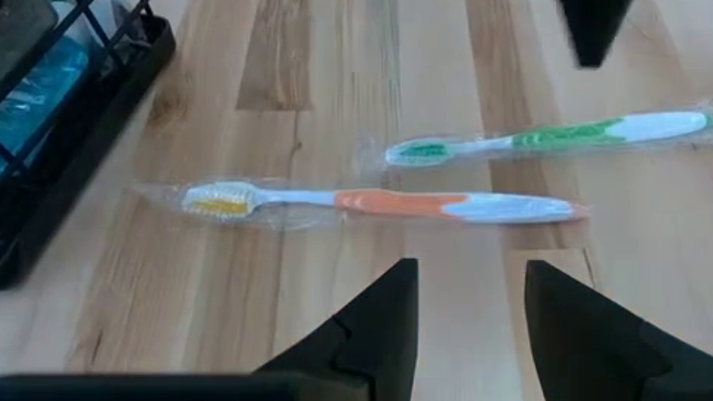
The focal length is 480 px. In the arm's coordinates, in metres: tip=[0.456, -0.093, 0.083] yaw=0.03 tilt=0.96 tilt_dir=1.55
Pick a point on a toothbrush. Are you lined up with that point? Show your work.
Toothbrush: at (653, 127)
Going straight down, the gripper lands at: (438, 379)
Error right in the image ≈ 0.117 m
Error up in the image ≈ 0.130 m
Image right, in the arm's axes = (cos(yaw), sin(yaw)) = (cos(0.03), sin(0.03)) = (1.000, 0.030)
Image up, in the arm's axes = (-sin(yaw), cos(yaw)) = (-0.030, 1.000)
Move = error right × image right + error up × image up = 0.117 × (1.000, 0.030) + 0.130 × (-0.030, 1.000) = (0.113, 0.134) m
Goal = tip + move = (0.456, -0.093) + (0.113, 0.134) = (0.569, 0.041) m
Distance to move = √(0.113² + 0.134²) = 0.175 m
Lined up (within 0.02 m)? 0.175 ≥ 0.02, so no
